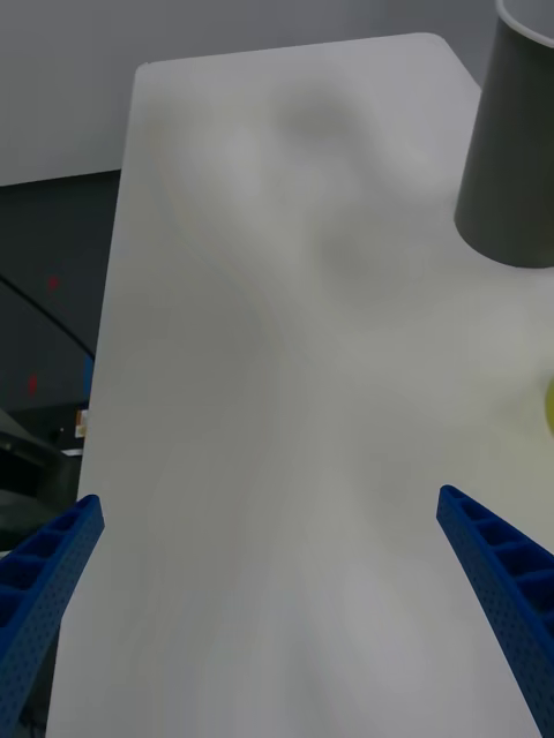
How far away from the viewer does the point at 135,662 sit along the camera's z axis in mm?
331

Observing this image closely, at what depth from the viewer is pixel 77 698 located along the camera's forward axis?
0.319m

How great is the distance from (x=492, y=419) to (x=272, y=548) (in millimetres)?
239

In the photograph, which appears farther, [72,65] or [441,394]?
[72,65]

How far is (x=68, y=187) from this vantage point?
188.8 cm

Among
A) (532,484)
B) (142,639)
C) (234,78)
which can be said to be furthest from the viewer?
(234,78)

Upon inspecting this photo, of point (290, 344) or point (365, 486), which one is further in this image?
point (290, 344)

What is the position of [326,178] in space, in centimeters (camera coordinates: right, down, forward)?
(7.7, -28.0, 64.9)

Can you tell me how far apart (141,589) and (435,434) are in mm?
290

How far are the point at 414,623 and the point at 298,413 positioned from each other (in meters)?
0.200

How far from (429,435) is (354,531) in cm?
11.7

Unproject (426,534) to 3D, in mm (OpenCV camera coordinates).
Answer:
(129, 135, 377)

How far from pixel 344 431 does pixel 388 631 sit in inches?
6.62

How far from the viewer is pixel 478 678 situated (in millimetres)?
321

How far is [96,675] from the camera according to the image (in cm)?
32.7

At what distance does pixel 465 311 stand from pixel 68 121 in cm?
179.6

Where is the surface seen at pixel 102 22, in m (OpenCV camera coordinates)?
(-0.557, -1.150, 1.470)

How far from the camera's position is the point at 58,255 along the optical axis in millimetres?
1665

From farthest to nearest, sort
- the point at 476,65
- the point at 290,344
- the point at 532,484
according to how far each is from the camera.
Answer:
1. the point at 476,65
2. the point at 290,344
3. the point at 532,484

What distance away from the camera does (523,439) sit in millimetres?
417

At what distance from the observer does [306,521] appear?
1.267ft

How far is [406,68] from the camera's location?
81.4 cm

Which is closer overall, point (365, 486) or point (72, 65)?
point (365, 486)
